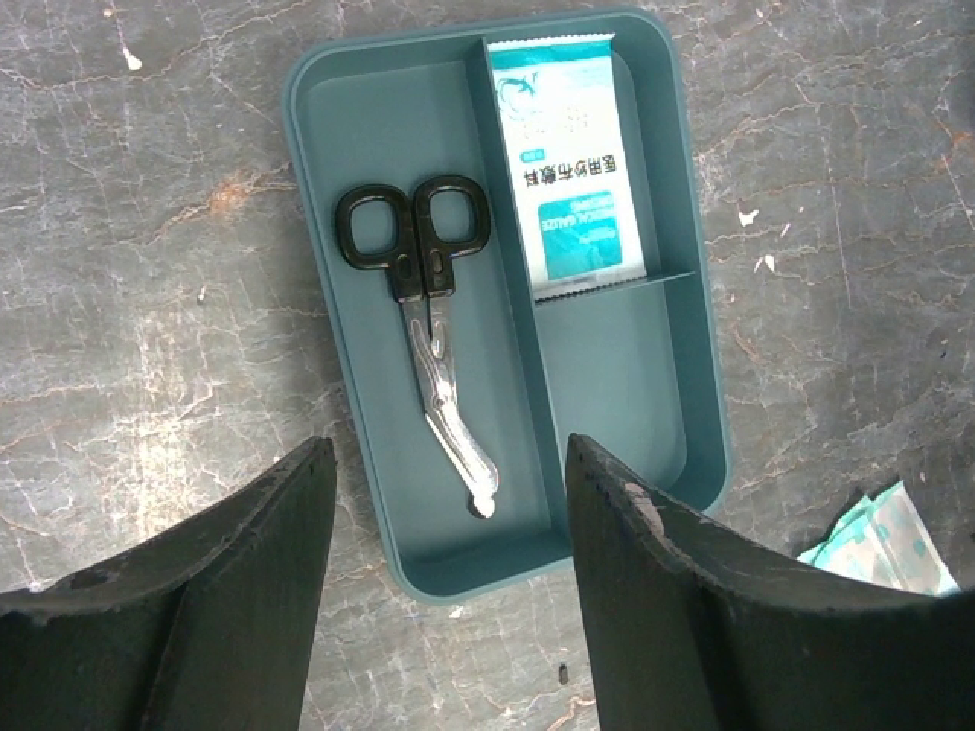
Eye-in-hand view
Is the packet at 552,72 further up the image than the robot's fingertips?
Yep.
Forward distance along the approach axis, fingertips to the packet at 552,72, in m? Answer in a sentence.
The remaining forward travel before the fingers are even with the packet at 552,72 is 0.178 m.
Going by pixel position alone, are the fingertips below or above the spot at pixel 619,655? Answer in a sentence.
The fingertips appear above the spot at pixel 619,655 in the image.
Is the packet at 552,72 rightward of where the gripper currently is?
Yep
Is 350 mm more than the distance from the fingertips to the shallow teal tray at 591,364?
Yep
